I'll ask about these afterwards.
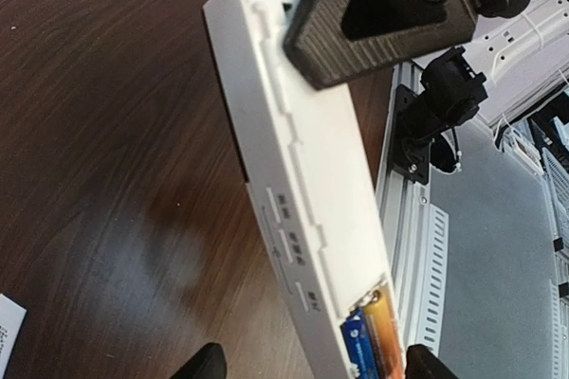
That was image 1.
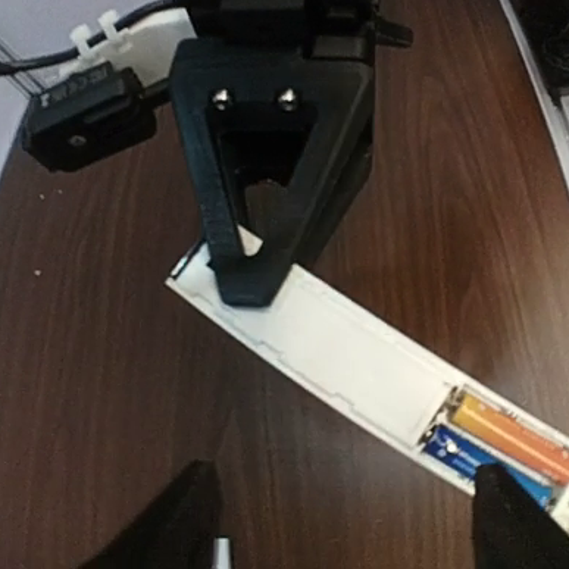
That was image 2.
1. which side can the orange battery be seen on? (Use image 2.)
right
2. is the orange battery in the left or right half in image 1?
right
